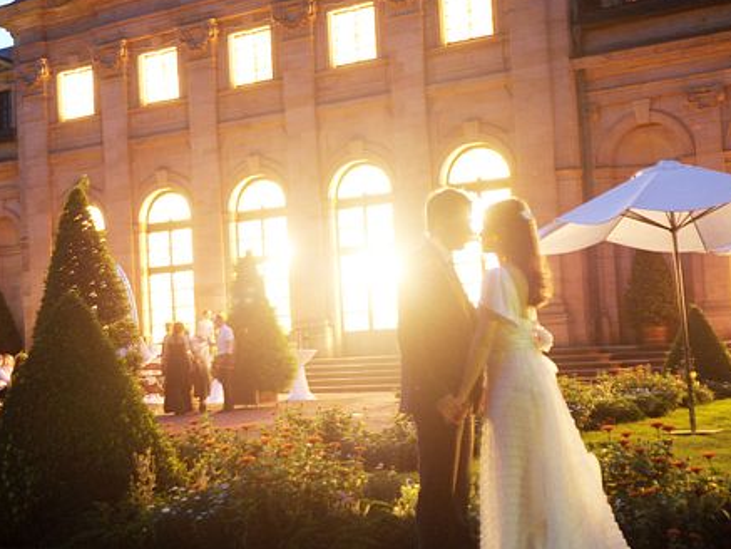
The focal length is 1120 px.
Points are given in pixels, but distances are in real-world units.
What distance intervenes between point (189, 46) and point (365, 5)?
18.0ft

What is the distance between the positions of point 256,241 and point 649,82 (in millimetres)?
11278

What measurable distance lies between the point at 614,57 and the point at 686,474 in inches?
760

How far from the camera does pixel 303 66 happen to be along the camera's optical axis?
2972 centimetres

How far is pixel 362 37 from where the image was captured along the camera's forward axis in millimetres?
29506

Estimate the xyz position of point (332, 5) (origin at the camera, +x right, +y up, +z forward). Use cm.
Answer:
(-89, 710, 2967)

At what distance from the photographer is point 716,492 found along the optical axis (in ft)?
24.9

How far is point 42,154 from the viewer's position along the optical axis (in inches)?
1346

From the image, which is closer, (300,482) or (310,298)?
(300,482)

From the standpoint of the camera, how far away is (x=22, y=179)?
34.5 m

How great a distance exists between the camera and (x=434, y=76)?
1109 inches

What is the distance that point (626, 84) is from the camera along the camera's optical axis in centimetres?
2642

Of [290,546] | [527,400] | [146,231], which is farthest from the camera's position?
[146,231]

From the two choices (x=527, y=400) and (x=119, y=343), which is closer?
(x=527, y=400)

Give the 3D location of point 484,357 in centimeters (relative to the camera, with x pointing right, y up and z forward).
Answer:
(64, -45, 611)

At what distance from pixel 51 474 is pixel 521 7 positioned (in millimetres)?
20380

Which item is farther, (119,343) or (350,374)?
(350,374)

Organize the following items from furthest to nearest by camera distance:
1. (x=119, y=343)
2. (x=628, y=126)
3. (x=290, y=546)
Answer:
(x=628, y=126), (x=119, y=343), (x=290, y=546)

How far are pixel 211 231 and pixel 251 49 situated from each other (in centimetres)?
519

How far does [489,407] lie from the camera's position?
6253mm

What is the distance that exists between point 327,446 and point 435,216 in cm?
628

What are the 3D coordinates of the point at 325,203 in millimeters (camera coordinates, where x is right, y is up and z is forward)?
(-1061, 1874, 29582)

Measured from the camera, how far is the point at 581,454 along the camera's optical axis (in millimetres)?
6183
